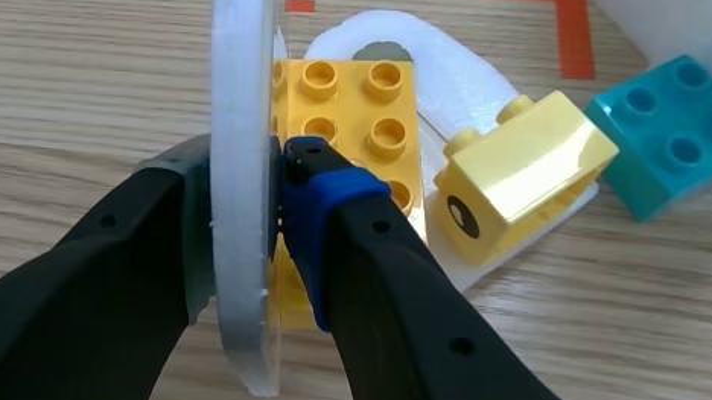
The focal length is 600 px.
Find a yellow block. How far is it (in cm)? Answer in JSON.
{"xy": [510, 180], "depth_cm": 13.3}
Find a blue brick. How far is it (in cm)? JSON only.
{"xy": [679, 134], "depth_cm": 15.1}
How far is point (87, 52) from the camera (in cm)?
19.2
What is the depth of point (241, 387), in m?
0.14
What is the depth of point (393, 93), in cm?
13.8
